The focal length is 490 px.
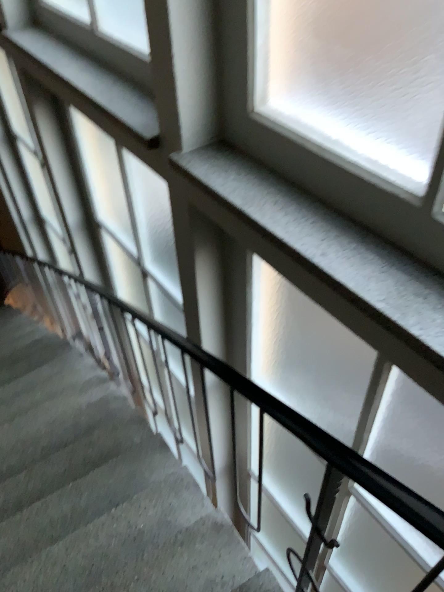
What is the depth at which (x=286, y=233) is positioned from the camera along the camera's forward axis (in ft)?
3.99

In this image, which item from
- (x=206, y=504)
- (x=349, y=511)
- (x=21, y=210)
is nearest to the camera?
(x=206, y=504)

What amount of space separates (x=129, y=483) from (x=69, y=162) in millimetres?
1925

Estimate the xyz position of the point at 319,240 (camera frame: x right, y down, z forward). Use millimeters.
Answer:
(234, -118, 1181)

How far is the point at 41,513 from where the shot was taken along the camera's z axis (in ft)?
7.45

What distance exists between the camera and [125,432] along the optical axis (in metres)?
2.69

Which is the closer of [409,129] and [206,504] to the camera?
[409,129]

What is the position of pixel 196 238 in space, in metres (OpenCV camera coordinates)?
(-0.09, -0.19, 1.79)

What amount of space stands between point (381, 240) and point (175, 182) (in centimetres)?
80

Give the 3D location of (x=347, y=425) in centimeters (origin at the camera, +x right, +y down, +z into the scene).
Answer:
(44, 48, 173)

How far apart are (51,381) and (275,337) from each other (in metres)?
2.22

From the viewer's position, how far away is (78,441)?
9.02 feet

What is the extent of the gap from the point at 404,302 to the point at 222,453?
2033 mm

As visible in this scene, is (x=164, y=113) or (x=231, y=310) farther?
(x=231, y=310)

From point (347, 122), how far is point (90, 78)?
1244mm

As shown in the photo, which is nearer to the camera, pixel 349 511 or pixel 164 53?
pixel 164 53

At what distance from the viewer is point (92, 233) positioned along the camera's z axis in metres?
3.44

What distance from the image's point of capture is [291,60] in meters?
1.26

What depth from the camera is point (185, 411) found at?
2.29m

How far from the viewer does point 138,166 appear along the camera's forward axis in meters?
2.48

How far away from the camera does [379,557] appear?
85.3 inches

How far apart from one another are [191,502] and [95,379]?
167 centimetres

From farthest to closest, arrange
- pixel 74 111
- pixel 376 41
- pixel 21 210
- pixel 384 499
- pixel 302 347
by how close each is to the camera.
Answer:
pixel 21 210 > pixel 74 111 > pixel 302 347 > pixel 376 41 > pixel 384 499
